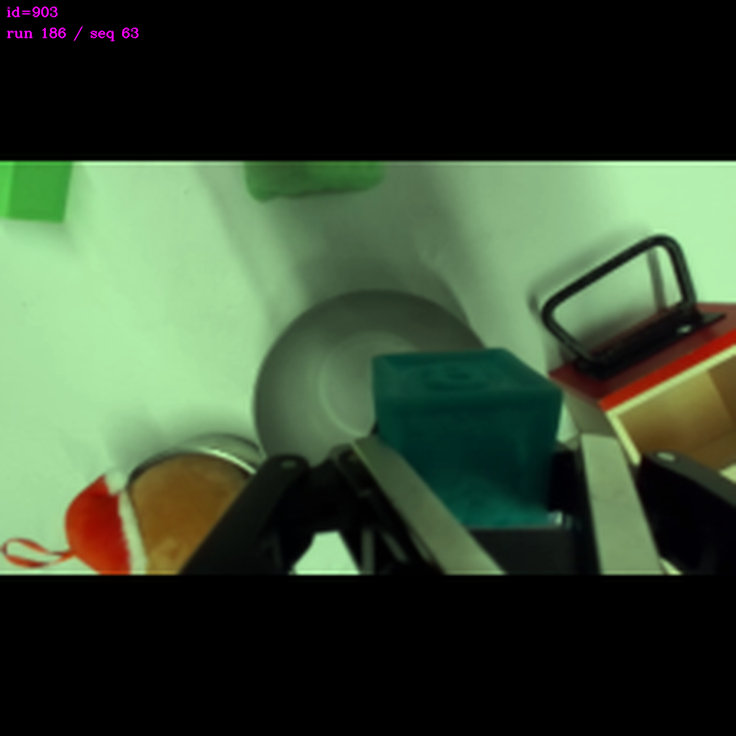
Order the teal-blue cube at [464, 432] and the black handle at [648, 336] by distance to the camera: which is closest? Should be the teal-blue cube.
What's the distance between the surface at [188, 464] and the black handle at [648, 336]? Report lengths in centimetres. It's about 33.1 centimeters.
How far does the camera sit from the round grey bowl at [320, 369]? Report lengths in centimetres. I'd estimate 31.5 centimeters.
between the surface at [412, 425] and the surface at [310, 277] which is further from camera The surface at [310, 277] sits farther back.
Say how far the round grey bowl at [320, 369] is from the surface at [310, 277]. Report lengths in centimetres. It's about 7.2 centimeters.
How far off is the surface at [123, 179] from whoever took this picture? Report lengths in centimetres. 28.6 centimeters, roughly.
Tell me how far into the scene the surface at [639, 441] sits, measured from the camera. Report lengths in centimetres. 33.0 centimeters.
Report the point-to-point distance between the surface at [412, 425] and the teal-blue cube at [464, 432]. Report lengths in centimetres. Approximately 1.6 centimeters.
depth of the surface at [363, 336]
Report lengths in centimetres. Estimated at 31.2 centimeters.
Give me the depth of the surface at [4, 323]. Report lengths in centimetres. It's roughly 31.4 centimeters from the lens.
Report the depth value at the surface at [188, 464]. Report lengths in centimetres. I'd estimate 28.8 centimeters.
